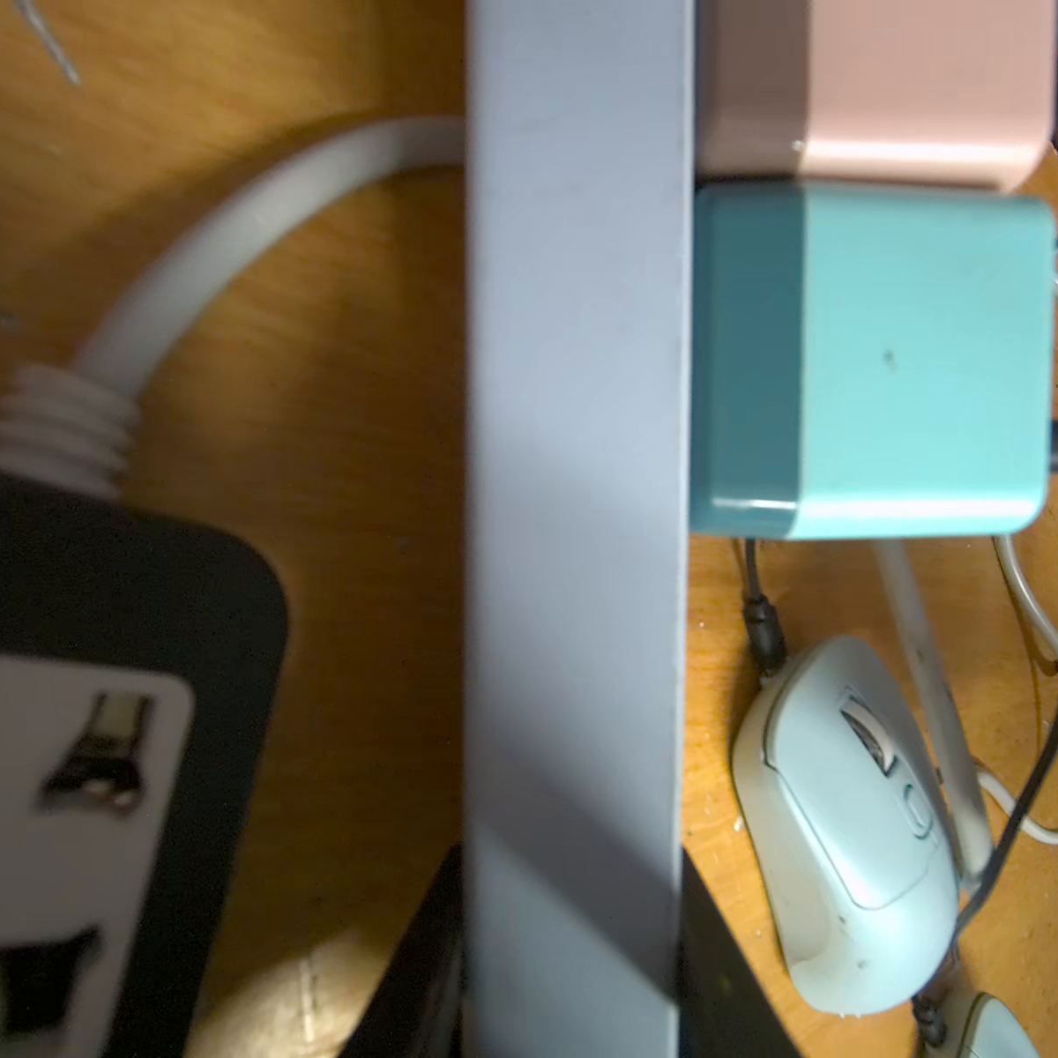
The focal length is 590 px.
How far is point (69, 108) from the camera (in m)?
0.075
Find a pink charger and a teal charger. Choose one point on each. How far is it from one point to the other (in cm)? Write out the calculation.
Pink charger: pixel (843, 90), depth ~ 6.6 cm
Teal charger: pixel (872, 299), depth ~ 6.9 cm
Gap in the image plane ~ 2.1 cm
Depth gap = 6.9 - 6.6 = 0.3 cm
Straight-line distance = sqrt(gap in the image plane**2 + depth gap**2) = sqrt(2.1**2 + 0.3**2) = 2.1 cm
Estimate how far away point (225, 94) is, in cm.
8.5
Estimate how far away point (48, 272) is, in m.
0.073
